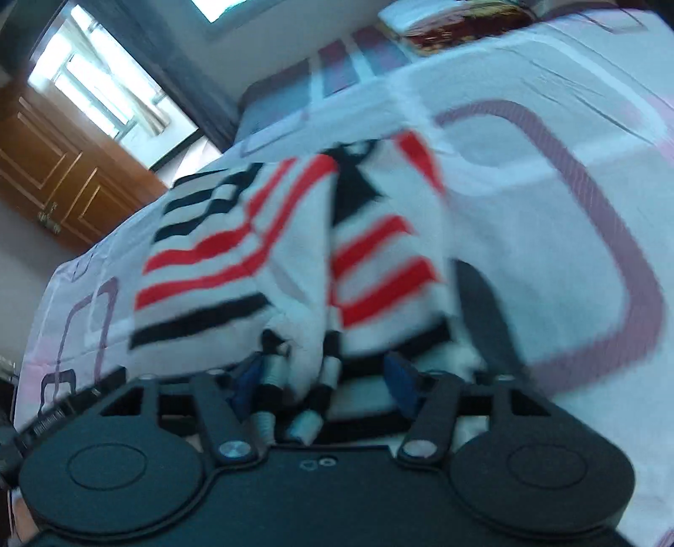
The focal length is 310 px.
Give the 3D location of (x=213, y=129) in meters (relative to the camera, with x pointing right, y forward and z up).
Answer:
(-0.691, 1.566, 0.922)

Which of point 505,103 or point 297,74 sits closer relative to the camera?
point 505,103

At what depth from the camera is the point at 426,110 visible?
0.909 feet

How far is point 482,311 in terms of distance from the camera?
0.172m

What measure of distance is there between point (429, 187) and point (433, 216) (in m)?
0.028

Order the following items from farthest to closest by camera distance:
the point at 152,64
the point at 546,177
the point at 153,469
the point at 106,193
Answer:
the point at 106,193 > the point at 152,64 > the point at 546,177 > the point at 153,469

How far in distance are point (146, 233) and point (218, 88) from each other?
1515 mm

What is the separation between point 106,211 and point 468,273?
2255 mm

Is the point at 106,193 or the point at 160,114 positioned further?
the point at 160,114

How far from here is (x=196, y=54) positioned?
1.267m

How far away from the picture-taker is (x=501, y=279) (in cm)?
17.4

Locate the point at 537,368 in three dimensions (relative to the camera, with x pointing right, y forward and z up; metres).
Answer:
(0.112, 0.141, -0.044)

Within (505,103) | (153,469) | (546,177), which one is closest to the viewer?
(153,469)

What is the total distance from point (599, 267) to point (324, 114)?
1.138 feet

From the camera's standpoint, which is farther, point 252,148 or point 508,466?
point 252,148

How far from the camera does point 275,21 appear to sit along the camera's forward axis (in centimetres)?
119.7

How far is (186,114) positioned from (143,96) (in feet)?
6.647

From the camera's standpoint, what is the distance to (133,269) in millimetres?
408

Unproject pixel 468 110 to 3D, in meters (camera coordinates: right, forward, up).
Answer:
(0.133, 0.250, 0.174)

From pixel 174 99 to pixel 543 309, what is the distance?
1942 mm

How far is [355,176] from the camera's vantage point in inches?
9.56

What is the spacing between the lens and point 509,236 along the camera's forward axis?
0.598ft

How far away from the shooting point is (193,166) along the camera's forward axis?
8.193 ft
